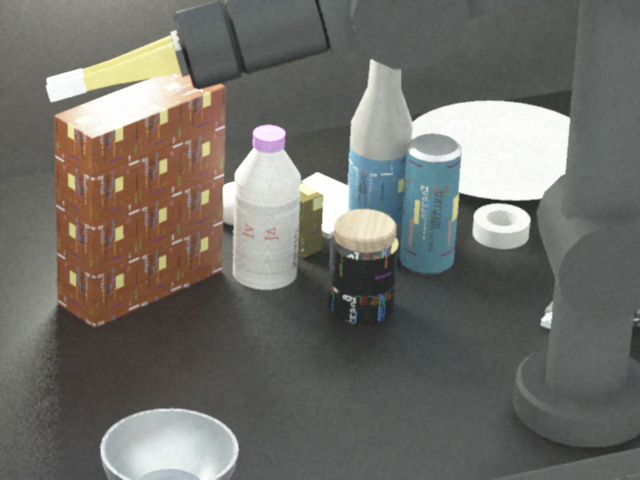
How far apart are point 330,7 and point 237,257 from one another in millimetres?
465

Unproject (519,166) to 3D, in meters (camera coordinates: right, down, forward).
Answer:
(0.210, -0.077, 2.672)

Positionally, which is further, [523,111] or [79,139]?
[523,111]

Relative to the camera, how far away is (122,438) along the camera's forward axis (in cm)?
217.3

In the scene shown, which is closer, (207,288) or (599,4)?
(599,4)

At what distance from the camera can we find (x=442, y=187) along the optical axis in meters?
2.433

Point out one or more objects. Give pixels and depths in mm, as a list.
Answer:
- can [430,203]: 2440 mm
- box [138,196]: 2350 mm

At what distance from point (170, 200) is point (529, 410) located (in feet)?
1.305

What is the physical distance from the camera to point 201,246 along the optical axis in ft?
8.008

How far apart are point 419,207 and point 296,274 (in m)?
0.139

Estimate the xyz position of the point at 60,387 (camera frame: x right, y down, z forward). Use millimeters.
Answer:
(-235, 134, 2298)

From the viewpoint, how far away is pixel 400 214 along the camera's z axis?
8.160 feet

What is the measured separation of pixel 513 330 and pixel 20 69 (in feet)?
1.910

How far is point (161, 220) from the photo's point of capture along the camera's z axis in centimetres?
238.6

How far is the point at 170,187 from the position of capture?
2.376 metres

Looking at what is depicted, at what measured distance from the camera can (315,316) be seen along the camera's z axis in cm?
241.5

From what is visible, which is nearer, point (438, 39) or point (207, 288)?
point (438, 39)

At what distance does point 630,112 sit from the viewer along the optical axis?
6.890 feet
